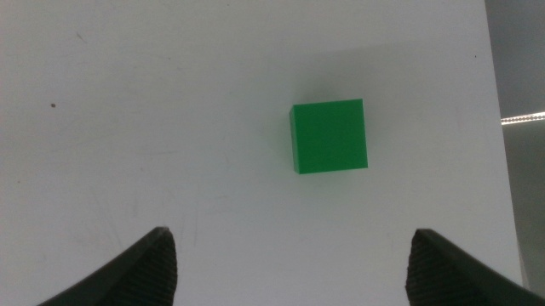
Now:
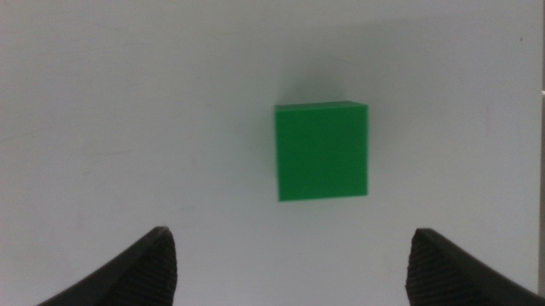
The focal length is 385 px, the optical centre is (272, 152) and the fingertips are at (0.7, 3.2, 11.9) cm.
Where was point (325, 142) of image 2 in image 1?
[332, 126]
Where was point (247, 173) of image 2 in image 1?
[269, 166]
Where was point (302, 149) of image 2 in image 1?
[315, 132]
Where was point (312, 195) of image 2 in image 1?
[324, 167]
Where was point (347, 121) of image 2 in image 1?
[348, 111]
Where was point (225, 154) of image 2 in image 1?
[252, 151]
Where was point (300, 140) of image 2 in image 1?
[313, 126]
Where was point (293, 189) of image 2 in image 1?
[309, 163]
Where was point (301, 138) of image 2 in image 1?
[314, 124]
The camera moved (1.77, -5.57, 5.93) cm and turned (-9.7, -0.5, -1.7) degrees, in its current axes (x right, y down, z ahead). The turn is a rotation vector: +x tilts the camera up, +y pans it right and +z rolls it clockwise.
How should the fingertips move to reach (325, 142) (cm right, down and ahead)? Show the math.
Match in image 1: (332, 126)
Lens distortion: small
Without the rotation = (332, 126) rotated by (9.7, 0.5, 1.7) degrees = (339, 61)
Parallax in y = 61 - 142 = -81 px
Pixels from centre = 61 - 152 = -91 px
Depth = (focal length × move down - pixels from centre × move ahead) / parallax = (385 × (-5.57) - (-91) × 5.93) / (-81) = (-2144.45 - (-539.63)) / (-81) = -1604.82 / (-81) = 19.8 cm
Right of the camera = (x - centre x) × depth / focal length = (325 - 272) × 19.8 / 385 = 2.7 cm
Down from the camera = (y - centre y) × depth / focal length = (142 - 152) × 19.8 / 385 = -0.5 cm
From the fingertips = (right, down, depth) - fingertips = (2.7, -0.5, 19.8) - (0.7, 3.2, 11.9) = (2.0, -3.7, 7.9) cm
Between the fingers? no
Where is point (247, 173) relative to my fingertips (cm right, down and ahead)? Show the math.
Match in image 1: (269, 166)
Lens distortion: small
Without the rotation = (269, 166) rotated by (9.7, 0.5, 1.7) degrees = (273, 100)
Parallax in y = 100 - 173 = -73 px
Pixels from centre = 100 - 152 = -52 px
Depth = (focal length × move down - pixels from centre × move ahead) / parallax = (385 × (-5.57) - (-52) × 5.93) / (-73) = (-2144.45 - (-308.36)) / (-73) = -1836.09 / (-73) = 25.2 cm
Right of the camera = (x - centre x) × depth / focal length = (247 - 272) × 25.2 / 385 = -1.6 cm
Down from the camera = (y - centre y) × depth / focal length = (173 - 152) × 25.2 / 385 = 1.4 cm
From the fingertips = (right, down, depth) - fingertips = (-1.6, 1.4, 25.2) - (0.7, 3.2, 11.9) = (-2.3, -1.8, 13.3) cm
Between the fingers? no
